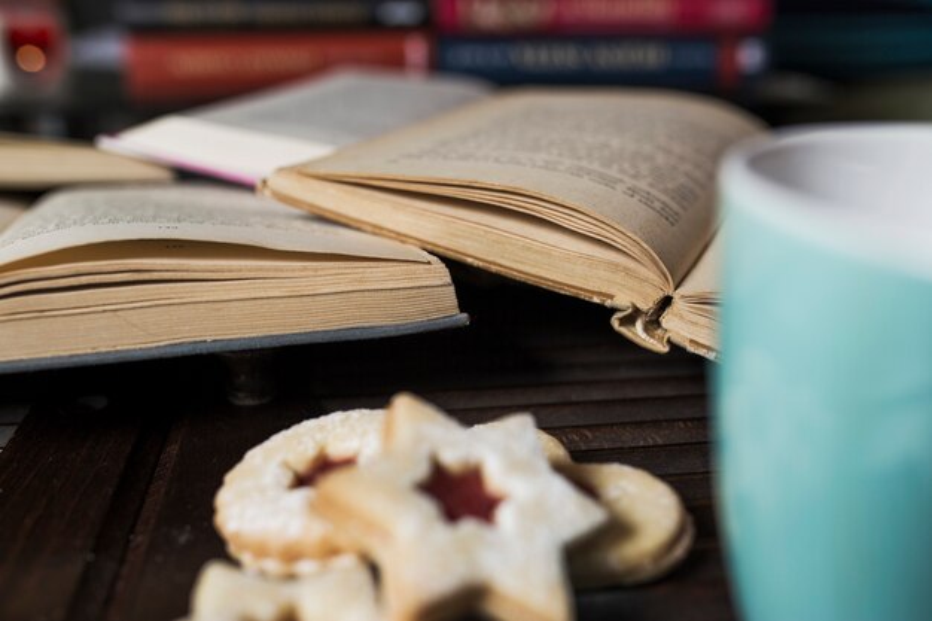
how far away is the red book at (253, 61) from the camera in this shot
88.9 centimetres
Need to know the nearer one: the linzer cookie at (289, 492) or the open book at (553, 197).
The linzer cookie
How far from the camera would you say the dark blue book at (606, 61) is?
91.7 centimetres
Which is nearer to us in this shot, the spot at (565, 42) or the spot at (617, 392)?
The spot at (617, 392)
